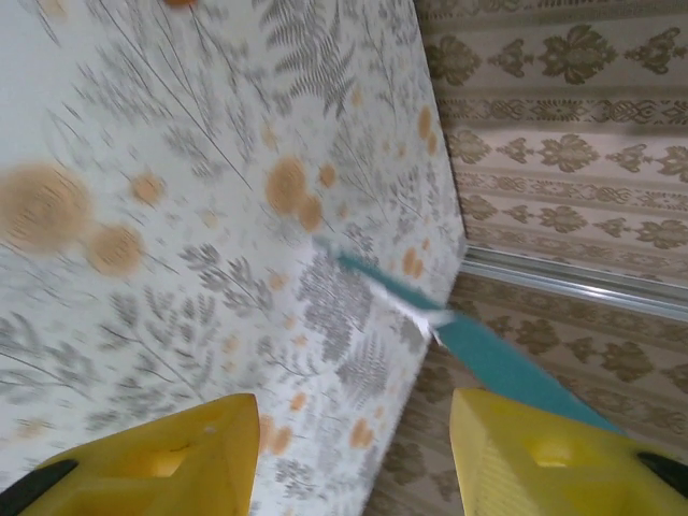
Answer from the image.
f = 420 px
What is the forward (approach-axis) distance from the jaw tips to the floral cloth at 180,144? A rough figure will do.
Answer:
Roughly 18 cm ahead of the tips.
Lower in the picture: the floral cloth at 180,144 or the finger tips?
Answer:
The finger tips are lower in the picture.
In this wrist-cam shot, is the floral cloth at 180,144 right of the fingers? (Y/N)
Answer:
N
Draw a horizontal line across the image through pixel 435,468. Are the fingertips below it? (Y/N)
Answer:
N.
